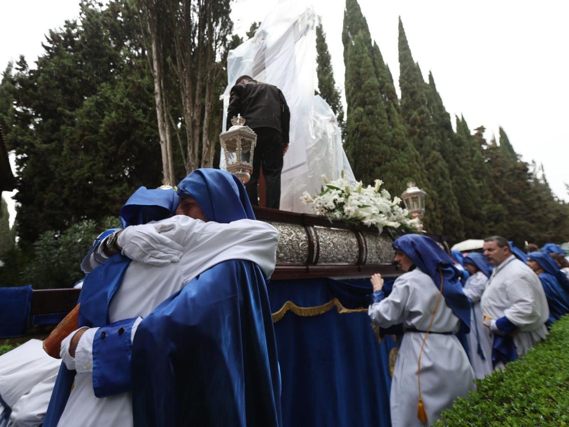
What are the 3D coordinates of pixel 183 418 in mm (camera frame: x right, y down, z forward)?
(-344, 697, 1151)

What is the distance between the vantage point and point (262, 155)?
3.99m

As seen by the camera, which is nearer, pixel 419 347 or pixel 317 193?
pixel 419 347

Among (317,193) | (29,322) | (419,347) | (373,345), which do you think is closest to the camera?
(29,322)

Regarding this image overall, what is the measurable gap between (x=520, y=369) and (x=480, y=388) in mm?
371

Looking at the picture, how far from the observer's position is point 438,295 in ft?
9.25

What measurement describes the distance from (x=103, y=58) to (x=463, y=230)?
1812 cm

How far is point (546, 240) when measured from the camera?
1952cm

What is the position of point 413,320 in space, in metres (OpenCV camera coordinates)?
(1.08, 0.90, 2.81)

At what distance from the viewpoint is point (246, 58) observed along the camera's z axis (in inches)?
256

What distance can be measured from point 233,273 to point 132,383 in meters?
0.49

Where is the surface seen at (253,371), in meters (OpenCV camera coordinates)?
(-0.12, 0.63, 1.35)

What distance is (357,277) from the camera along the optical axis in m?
3.62

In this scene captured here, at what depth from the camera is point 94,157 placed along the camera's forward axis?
1045cm

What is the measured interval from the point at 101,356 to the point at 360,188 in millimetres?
3295

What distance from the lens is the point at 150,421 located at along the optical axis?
1105mm

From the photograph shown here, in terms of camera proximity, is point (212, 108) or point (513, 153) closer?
point (212, 108)

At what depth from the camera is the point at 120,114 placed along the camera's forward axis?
35.0 feet

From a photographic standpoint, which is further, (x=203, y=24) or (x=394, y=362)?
(x=203, y=24)

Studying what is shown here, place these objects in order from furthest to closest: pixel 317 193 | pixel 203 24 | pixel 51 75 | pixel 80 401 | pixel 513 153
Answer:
pixel 513 153 > pixel 51 75 > pixel 203 24 > pixel 317 193 > pixel 80 401

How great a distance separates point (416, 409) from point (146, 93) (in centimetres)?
1165

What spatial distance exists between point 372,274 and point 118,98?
1033 centimetres

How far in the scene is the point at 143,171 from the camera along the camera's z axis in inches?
446
